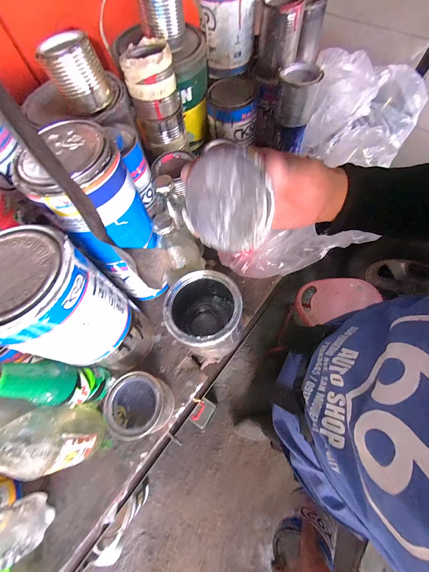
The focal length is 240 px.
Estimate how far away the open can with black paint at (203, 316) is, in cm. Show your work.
Opposite edges: (209, 270), (209, 362)
True span ≈ 13.3 cm
Span in pixels = 362 − 270 = 92 px
Depth = focal length × true span ÷ span in pixels = 240 × 13.3 ÷ 92 = 34.7 cm
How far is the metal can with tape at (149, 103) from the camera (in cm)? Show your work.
Opposite edges: (143, 36), (168, 152)
True span ≈ 19.3 cm
Span in pixels = √((168 − 143)² + (152 − 36)²) = 119 px
Depth = focal length × true span ÷ span in pixels = 240 × 19.3 ÷ 119 = 38.9 cm
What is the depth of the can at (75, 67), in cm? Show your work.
Opposite edges: (55, 34), (97, 112)
True span ≈ 12.6 cm
Span in pixels = √((97 − 55)² + (112 − 34)²) = 89 px
Depth = focal length × true span ÷ span in pixels = 240 × 12.6 ÷ 89 = 34.0 cm
